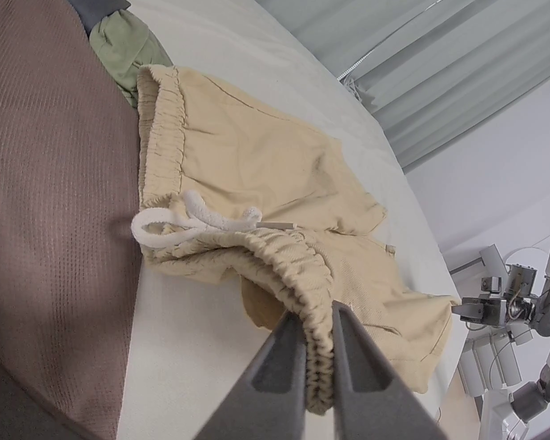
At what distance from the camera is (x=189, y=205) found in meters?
0.14

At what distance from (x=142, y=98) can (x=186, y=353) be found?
0.20 m

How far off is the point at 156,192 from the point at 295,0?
1.17 m

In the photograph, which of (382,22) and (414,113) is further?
(414,113)

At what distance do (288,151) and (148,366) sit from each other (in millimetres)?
301

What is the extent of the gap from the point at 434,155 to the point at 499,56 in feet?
3.58

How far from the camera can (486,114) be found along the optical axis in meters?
1.37

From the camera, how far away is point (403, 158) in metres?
1.84

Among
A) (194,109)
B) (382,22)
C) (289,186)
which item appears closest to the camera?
(194,109)

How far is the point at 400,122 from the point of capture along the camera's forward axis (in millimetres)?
1539

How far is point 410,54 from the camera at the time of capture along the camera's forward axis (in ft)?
3.24

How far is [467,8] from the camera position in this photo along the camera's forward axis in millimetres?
658

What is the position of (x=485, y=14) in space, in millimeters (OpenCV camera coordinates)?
(1180, -1154, 637)

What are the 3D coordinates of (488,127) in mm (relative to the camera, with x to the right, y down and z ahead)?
(1953, -803, 1440)

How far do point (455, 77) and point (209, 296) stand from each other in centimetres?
190.3

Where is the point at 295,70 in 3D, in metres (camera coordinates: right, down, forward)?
(0.050, -0.448, 0.605)

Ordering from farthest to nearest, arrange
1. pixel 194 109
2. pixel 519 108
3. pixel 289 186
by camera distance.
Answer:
pixel 519 108 → pixel 289 186 → pixel 194 109

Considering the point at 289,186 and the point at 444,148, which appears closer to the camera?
the point at 289,186

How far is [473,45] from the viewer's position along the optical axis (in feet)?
2.76

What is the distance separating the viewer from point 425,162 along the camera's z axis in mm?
1900

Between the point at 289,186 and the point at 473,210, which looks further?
the point at 473,210

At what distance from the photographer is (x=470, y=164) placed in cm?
160.6

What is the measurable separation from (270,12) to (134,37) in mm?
1042
